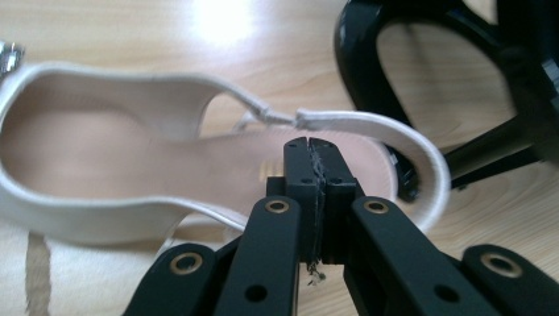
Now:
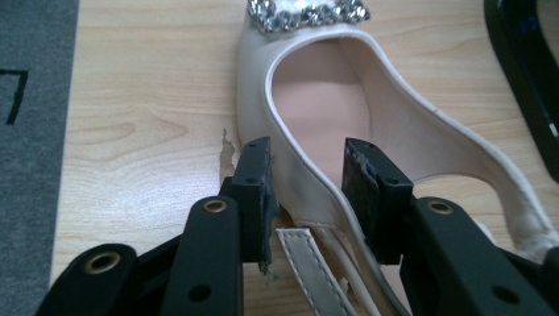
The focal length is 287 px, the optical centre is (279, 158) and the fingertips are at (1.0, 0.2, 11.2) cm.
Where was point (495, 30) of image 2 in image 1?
[340, 60]
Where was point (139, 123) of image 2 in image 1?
out of view
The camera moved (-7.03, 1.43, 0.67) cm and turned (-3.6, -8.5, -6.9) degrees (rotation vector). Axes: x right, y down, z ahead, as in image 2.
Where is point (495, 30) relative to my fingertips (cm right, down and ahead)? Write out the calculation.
Same point in image 1: (340, 60)
Lens distortion: small
With the camera's turn undone = (340, 60) rotated by (3.6, 8.5, 6.9) degrees = (402, 45)
Shift in x = 402 - 495 = -93 px
Pixels from centre = 402 - 279 = 123 px
Depth = (focal length * move right - pixels from centre * move ahead) / shift = (287 * (-7.03) - 123 * 0.67) / (-93) = (-2017.61 - 82.41) / (-93) = -2100.02 / (-93) = 22.6 cm
Right of the camera = (x - centre x) * depth / focal length = (495 - 279) * 22.6 / 287 = 17.0 cm
Down from the camera = (y - centre y) * depth / focal length = (30 - 158) * 22.6 / 287 = -10.1 cm
Offset = (right, down, depth) - fingertips = (17.0, -10.1, 22.6) - (1.0, 0.2, 11.2) = (16.0, -10.3, 11.4) cm
Would the fingertips close on that exact spot? no
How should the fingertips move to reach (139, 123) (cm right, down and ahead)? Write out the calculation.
Same point in image 1: out of view, so can't triangulate
Estimated depth: about 14.3 cm
Right of the camera = (x - centre x) * depth / focal length = (139 - 279) * 14.3 / 287 = -7.0 cm
Down from the camera = (y - centre y) * depth / focal length = (123 - 158) * 14.3 / 287 = -1.7 cm
Offset = (right, down, depth) - fingertips = (-7.0, -1.7, 14.3) - (1.0, 0.2, 11.2) = (-8.0, -1.9, 3.1) cm
Would the fingertips close on that exact spot? no
